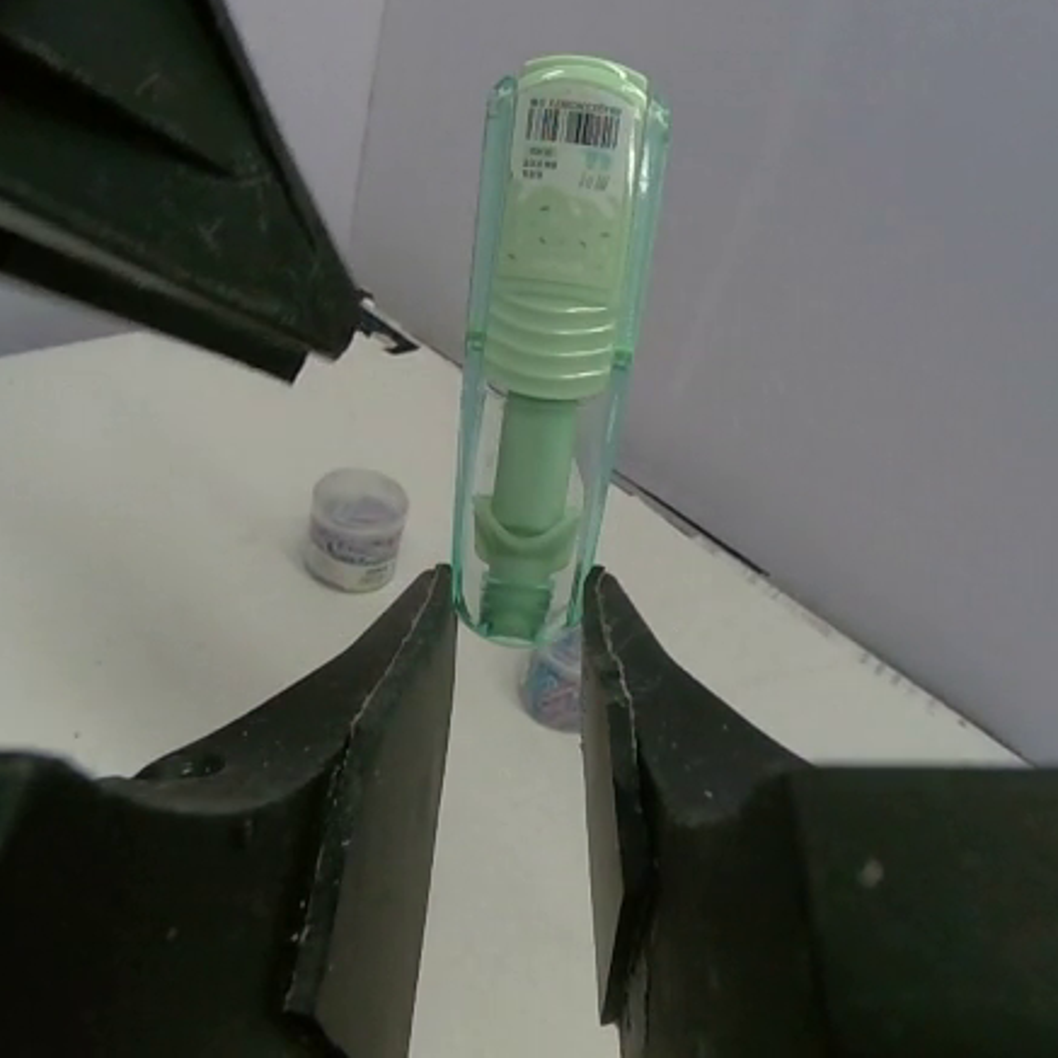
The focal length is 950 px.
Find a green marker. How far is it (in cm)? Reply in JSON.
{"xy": [575, 127], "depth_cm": 13.4}
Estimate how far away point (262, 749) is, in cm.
8.0
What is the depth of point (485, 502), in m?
0.14
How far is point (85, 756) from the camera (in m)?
0.45
